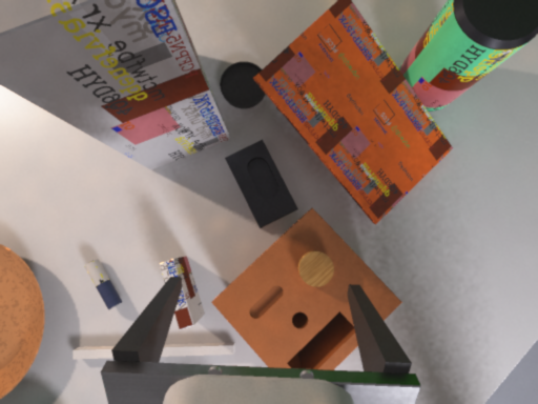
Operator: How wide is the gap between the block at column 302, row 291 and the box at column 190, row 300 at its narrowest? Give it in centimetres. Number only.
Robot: 2.8
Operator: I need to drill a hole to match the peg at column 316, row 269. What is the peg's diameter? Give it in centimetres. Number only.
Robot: 2.6
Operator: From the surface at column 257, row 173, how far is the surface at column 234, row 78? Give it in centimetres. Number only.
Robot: 10.8
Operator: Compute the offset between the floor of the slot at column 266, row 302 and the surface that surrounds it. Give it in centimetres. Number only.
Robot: 0.3
